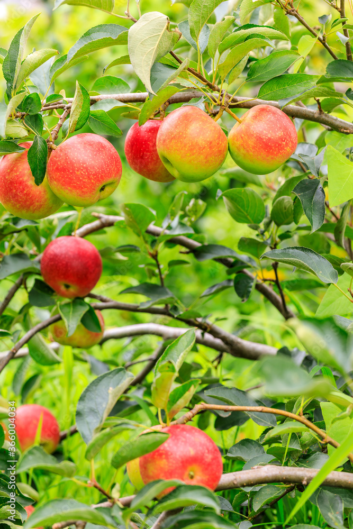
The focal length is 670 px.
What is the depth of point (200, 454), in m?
0.621
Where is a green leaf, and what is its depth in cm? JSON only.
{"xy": [149, 44], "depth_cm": 66.0}
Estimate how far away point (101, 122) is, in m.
0.788
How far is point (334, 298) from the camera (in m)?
0.773
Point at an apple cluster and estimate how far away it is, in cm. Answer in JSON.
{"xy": [209, 144], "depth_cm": 72.1}
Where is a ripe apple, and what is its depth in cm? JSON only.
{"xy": [183, 459], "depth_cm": 61.5}
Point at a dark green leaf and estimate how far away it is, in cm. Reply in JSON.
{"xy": [100, 401], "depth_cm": 65.1}
